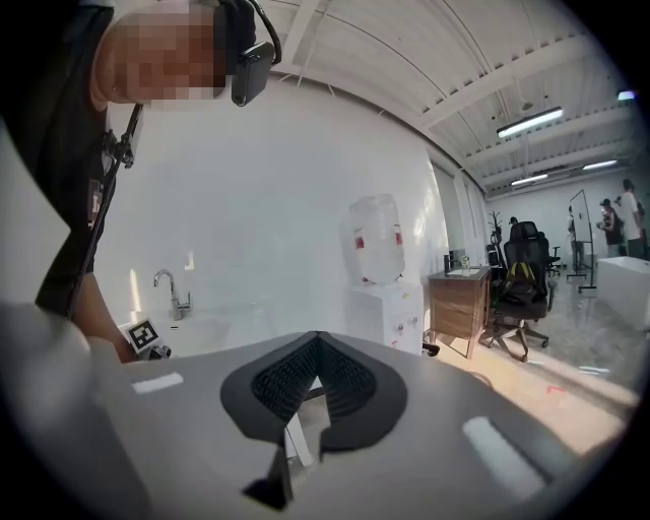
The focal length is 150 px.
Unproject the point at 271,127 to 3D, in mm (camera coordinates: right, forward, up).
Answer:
(-369, 897, 977)

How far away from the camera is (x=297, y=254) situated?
92.9 cm

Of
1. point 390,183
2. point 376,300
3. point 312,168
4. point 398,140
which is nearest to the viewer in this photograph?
point 376,300

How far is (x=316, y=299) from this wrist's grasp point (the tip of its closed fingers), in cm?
87.8

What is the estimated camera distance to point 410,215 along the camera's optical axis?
4.637ft

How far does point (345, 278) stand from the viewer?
3.455 ft

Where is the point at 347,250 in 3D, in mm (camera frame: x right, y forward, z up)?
(189, 1074, 61)

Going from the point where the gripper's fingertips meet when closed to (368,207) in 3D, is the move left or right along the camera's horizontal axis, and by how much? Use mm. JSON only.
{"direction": "right", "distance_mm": 243}

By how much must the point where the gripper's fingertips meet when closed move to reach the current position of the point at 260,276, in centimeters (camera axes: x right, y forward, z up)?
(-34.2, 73.1, -5.0)

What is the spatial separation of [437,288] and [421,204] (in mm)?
974

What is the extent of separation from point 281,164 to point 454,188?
3773 millimetres

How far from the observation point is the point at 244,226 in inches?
32.18

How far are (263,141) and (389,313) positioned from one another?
4.253 feet

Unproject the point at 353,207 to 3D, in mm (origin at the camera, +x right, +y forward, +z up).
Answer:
(177, 794, 278)

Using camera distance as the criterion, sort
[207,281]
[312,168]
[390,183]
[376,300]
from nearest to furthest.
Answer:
1. [376,300]
2. [207,281]
3. [312,168]
4. [390,183]

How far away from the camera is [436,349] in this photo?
95.2cm

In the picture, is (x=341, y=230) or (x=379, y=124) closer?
(x=341, y=230)

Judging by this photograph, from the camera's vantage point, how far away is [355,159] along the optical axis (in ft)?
3.859

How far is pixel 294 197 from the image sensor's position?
0.943 metres

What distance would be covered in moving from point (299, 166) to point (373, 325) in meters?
1.092

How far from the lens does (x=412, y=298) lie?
674 mm

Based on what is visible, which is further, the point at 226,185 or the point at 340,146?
the point at 340,146

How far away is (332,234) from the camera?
1034mm

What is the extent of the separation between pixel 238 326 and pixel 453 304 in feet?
5.412

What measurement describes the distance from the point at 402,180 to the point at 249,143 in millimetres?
1482

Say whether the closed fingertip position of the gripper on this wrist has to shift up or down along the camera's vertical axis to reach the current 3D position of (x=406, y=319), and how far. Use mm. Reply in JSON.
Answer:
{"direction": "down", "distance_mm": 241}

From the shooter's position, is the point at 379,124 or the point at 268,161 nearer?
the point at 268,161
